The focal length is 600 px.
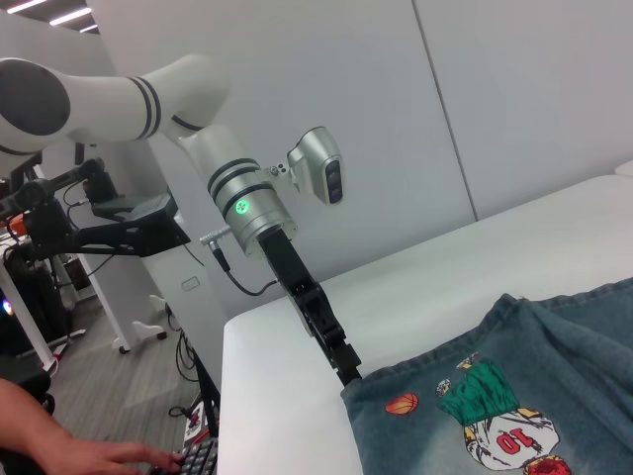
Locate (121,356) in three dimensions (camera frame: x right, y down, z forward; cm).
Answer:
(-91.8, 53.3, 274.1)

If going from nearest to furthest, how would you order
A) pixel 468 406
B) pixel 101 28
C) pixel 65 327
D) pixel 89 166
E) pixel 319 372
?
pixel 468 406 → pixel 319 372 → pixel 101 28 → pixel 89 166 → pixel 65 327

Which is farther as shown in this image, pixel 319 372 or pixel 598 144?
pixel 598 144

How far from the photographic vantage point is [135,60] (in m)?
0.745

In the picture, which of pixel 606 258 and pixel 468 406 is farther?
pixel 606 258

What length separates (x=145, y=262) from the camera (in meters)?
1.494

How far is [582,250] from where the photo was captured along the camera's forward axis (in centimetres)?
64.0

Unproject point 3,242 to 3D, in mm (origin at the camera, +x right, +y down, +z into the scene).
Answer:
(-1596, 18, 3022)

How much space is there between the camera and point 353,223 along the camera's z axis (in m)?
0.844

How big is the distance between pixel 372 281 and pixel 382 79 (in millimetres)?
265

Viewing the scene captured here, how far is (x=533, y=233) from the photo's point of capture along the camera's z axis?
2.414 feet

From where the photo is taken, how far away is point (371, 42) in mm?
772

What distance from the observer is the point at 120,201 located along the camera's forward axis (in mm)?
1721

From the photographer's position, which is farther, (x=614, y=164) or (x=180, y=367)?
(x=180, y=367)

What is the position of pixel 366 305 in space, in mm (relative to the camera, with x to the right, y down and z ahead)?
(51, 78, 709)

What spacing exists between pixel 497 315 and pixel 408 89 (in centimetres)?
39.1

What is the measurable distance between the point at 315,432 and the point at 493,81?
54.0 centimetres

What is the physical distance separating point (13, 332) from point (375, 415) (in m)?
3.151

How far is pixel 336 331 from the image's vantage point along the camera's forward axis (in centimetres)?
50.8

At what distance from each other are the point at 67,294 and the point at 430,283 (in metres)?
3.529

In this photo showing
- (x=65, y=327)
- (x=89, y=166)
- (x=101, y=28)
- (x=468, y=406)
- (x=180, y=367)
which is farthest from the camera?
(x=65, y=327)

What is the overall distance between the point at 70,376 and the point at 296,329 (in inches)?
93.34

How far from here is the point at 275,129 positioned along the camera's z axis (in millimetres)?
790
